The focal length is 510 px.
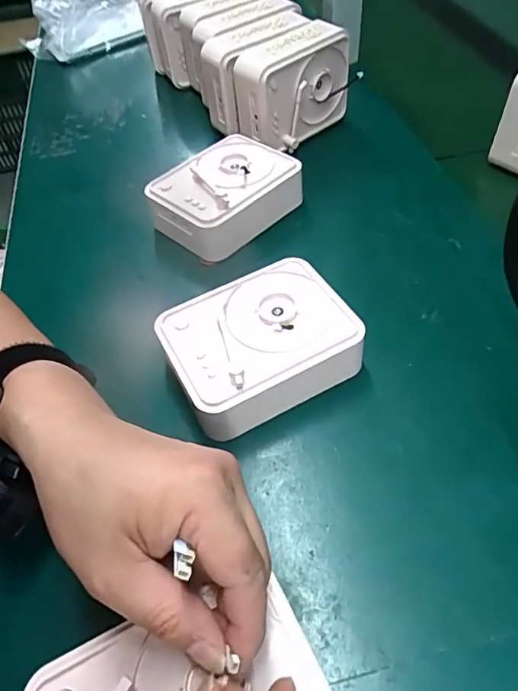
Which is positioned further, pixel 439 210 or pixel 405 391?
pixel 439 210

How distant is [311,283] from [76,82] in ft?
2.026

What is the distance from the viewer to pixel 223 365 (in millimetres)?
330

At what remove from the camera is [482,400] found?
0.340m

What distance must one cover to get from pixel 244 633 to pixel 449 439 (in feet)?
0.628

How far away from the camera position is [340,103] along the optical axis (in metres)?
0.557

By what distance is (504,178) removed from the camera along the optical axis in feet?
1.615

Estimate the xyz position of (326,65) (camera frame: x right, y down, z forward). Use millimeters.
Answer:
(68, -284, 514)

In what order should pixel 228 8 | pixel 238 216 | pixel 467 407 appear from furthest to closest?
pixel 228 8 → pixel 238 216 → pixel 467 407

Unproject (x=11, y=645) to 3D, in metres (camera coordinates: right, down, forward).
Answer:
(-0.139, 0.169, 0.285)

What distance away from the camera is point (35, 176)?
1.975 feet

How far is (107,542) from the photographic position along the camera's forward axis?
0.203 metres

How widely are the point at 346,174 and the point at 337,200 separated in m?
0.044

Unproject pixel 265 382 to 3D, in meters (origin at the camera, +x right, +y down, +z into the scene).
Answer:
(0.004, 0.023, 0.320)

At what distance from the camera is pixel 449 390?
0.348 metres

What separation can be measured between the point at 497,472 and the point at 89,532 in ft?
0.801

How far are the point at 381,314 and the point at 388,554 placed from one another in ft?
0.591

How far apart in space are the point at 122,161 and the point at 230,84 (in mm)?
149

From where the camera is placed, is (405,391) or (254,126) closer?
(405,391)

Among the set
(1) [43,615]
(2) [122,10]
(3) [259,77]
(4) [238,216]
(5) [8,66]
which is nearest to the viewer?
(1) [43,615]

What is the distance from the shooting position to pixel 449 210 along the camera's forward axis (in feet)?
1.548

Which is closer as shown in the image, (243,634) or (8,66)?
(243,634)

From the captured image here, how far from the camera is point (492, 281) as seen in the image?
0.402 metres
